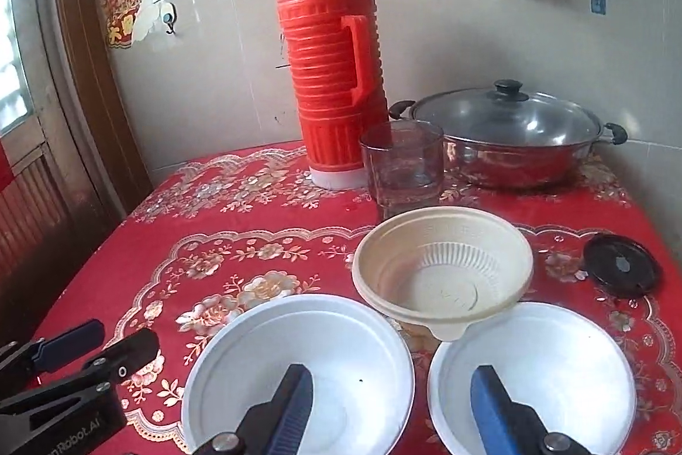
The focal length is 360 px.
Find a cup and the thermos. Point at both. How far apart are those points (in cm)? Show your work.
Cup: at (404, 170), depth ~ 34.5 cm
Thermos: at (331, 82), depth ~ 38.4 cm
Difference in the image plane ~ 15.4 cm
Depth difference = 38.4 - 34.5 = 3.9 cm
Straight-line distance = sqrt(difference in the image plane**2 + depth difference**2) = sqrt(15.4**2 + 3.9**2) = 15.9 cm
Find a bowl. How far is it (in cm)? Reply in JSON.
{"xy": [442, 269], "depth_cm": 34.3}
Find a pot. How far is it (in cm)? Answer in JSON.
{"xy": [512, 134], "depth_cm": 48.8}
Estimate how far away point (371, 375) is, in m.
0.249
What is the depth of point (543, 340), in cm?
23.8
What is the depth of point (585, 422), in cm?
20.1
